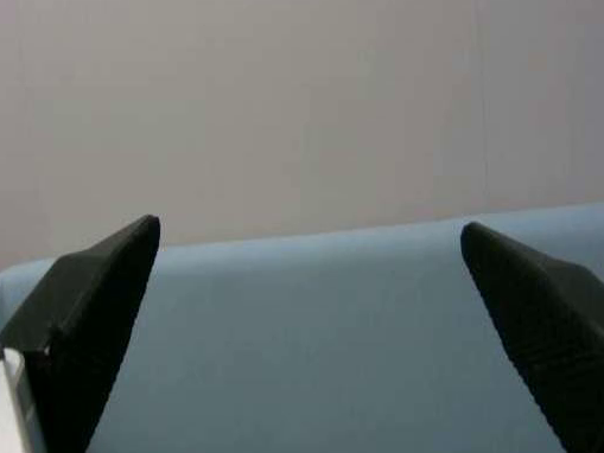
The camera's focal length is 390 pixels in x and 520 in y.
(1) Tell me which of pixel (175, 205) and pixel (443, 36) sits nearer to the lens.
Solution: pixel (443, 36)
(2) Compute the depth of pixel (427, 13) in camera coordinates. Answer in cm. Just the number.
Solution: 49.3
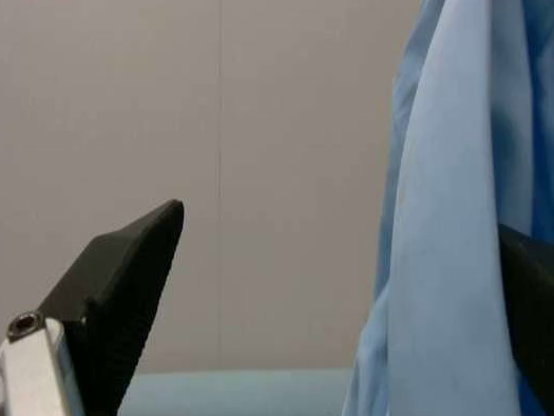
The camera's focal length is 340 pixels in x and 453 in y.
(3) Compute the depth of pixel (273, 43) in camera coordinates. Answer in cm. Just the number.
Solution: 62.0
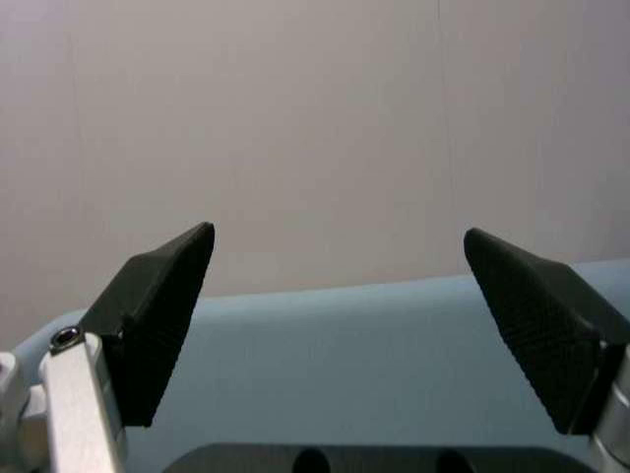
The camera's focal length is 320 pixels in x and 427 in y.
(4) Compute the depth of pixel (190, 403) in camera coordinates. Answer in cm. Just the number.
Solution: 49.0
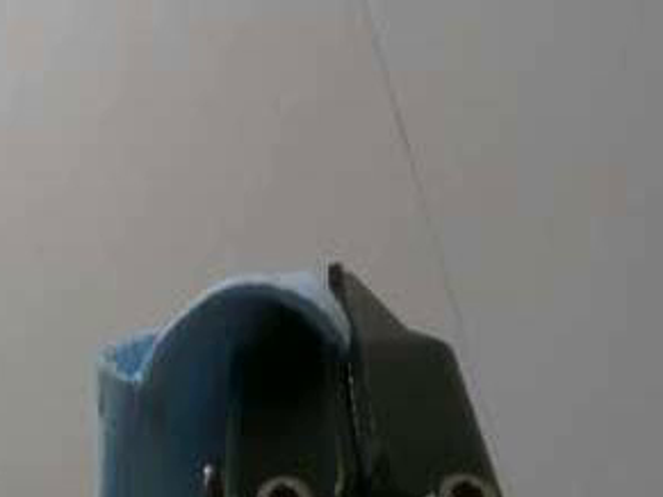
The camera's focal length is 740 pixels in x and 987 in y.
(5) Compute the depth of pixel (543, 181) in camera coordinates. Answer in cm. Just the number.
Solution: 56.7
